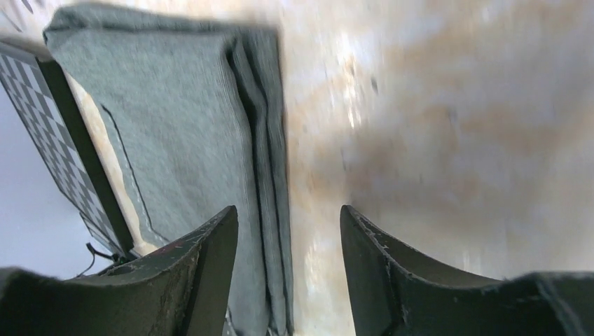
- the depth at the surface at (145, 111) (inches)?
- 9.3 in
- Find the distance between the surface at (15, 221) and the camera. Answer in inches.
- 25.5 in
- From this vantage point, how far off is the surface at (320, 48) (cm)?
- 12.3 cm
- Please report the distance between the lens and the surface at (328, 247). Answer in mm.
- 175 mm
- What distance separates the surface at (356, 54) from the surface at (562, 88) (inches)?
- 2.5 in
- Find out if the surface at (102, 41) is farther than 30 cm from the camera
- Nope
